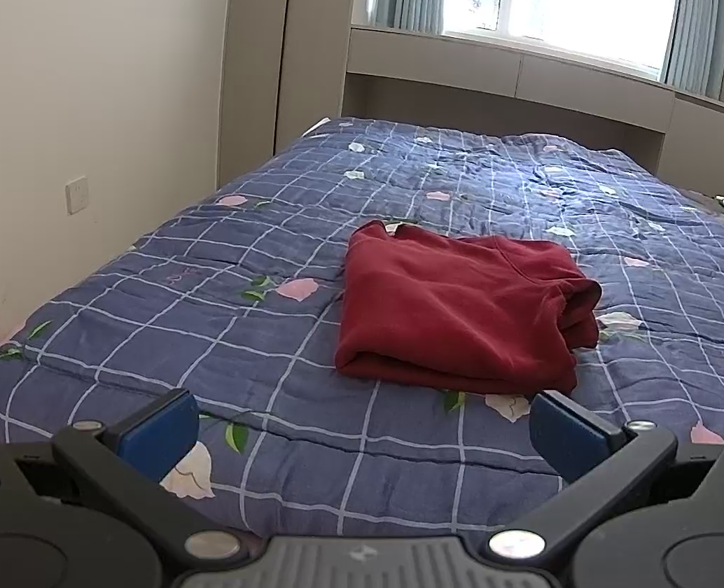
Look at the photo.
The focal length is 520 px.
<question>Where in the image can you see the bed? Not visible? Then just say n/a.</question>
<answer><150, 302></answer>
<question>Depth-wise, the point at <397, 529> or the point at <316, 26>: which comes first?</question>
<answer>The point at <397, 529>.</answer>
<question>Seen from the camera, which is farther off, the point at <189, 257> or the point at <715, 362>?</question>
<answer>The point at <189, 257>.</answer>
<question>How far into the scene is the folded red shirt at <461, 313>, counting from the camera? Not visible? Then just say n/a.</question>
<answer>432 mm.</answer>
